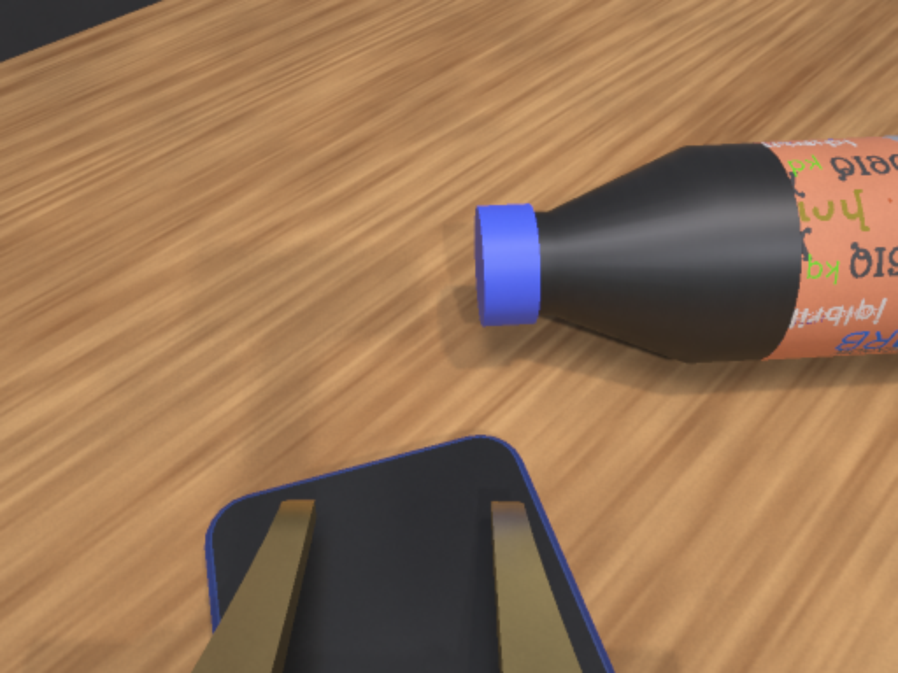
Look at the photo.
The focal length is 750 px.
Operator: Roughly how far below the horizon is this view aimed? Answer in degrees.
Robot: 48
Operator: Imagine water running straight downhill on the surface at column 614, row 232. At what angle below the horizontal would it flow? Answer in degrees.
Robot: 34
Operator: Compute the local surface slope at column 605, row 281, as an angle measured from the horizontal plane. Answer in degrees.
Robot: 65
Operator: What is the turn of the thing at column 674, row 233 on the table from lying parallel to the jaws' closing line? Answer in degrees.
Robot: 4
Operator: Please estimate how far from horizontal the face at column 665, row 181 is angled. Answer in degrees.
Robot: 23
